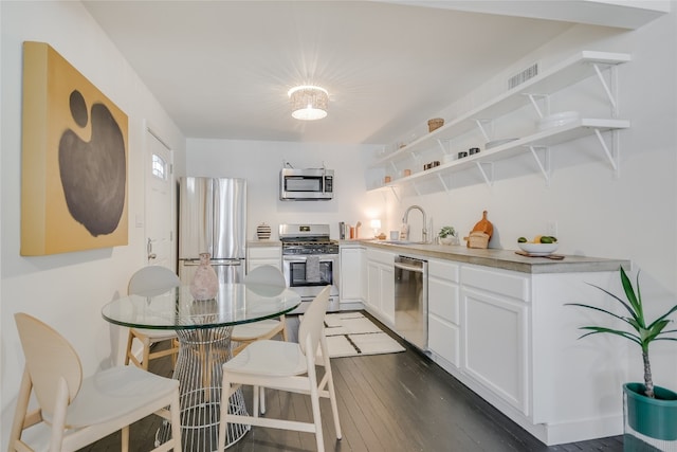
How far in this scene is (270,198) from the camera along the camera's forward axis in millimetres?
5254

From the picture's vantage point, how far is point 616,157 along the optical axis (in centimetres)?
199

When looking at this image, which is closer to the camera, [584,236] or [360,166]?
[584,236]

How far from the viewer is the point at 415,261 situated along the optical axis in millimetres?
3080

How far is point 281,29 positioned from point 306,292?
3.19m

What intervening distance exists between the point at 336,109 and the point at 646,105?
264cm

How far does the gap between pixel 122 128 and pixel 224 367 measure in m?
1.83

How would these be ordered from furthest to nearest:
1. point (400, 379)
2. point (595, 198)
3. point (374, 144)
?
point (374, 144) → point (400, 379) → point (595, 198)

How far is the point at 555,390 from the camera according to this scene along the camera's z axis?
187cm

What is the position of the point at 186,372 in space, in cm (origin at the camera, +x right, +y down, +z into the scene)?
(-88, 85, 204)

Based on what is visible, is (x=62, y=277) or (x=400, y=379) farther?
(x=400, y=379)

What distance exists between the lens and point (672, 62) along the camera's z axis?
5.71ft

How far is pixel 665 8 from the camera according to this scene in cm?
175

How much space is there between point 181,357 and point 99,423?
85cm

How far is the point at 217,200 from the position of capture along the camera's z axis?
4.46 metres

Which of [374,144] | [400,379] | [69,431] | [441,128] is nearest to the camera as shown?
[69,431]

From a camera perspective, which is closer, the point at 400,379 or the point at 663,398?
the point at 663,398

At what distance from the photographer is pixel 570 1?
1.67m

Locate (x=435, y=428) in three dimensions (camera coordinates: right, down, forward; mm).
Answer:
(549, 1145, 1993)

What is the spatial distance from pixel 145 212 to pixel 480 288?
2.80 metres

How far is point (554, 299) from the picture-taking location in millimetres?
1870

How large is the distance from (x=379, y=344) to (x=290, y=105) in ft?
8.39

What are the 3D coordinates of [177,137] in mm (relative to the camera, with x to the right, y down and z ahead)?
(-2047, -1127, 4461)
